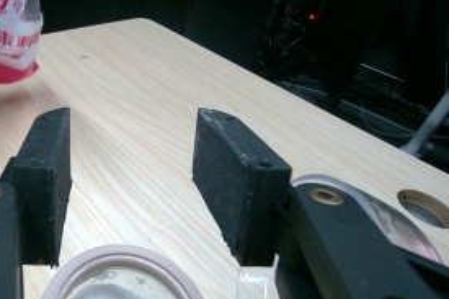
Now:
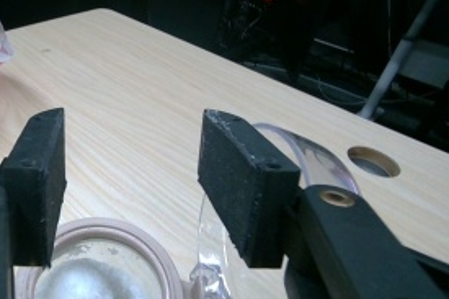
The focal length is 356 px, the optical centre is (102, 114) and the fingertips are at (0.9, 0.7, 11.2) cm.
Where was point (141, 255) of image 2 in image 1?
[169, 289]
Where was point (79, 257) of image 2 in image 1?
[105, 282]
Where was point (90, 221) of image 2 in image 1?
[120, 248]
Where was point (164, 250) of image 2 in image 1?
[191, 282]
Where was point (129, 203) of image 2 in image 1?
[158, 225]
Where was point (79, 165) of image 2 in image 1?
[108, 180]
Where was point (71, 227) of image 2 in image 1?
[100, 253]
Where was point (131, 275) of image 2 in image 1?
out of view
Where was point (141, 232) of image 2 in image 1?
[172, 266]
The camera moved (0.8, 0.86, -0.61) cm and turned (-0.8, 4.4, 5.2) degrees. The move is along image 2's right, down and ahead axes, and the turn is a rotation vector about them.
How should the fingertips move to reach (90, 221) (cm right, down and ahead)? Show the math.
Match in image 1: (120, 248)
Lens distortion: small
Corrected for the turn = (120, 248) rotated by (0.8, -4.4, -5.2) degrees = (104, 241)
Disparity in y = 241 - 221 = 20 px
Pixels from centre = 241 - 114 = 127 px
Depth = (focal length * move down - pixels from centre * move ahead) / disparity = (356 * 0.86 - 127 * (-0.61)) / 20 = (306.16 - (-77.47)) / 20 = 383.63 / 20 = 19.2 cm
Right of the camera = (x - centre x) * depth / focal length = (90 - 102) * 19.2 / 356 = -0.6 cm
Down from the camera = (y - centre y) * depth / focal length = (221 - 114) * 19.2 / 356 = 5.8 cm
Offset = (right, down, depth) - fingertips = (-0.6, 5.8, 19.2) - (0.9, 0.7, 11.2) = (-1.5, 5.1, 8.0) cm
Between the fingers? no
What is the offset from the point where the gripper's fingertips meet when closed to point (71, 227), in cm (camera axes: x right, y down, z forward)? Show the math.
Match in image 1: (100, 253)
Lens distortion: small
Corrected for the turn = (100, 253) rotated by (0.8, -4.4, -5.2) degrees = (85, 248)
Disparity in y = 248 - 227 = 21 px
Pixels from centre = 248 - 114 = 134 px
Depth = (focal length * move down - pixels from centre * move ahead) / disparity = (356 * 0.86 - 134 * (-0.61)) / 21 = (306.16 - (-81.74)) / 21 = 387.9 / 21 = 18.5 cm
Right of the camera = (x - centre x) * depth / focal length = (71 - 102) * 18.5 / 356 = -1.6 cm
Down from the camera = (y - centre y) * depth / focal length = (227 - 114) * 18.5 / 356 = 5.9 cm
Offset = (right, down, depth) - fingertips = (-1.6, 5.9, 18.5) - (0.9, 0.7, 11.2) = (-2.5, 5.2, 7.3) cm
Between the fingers? no
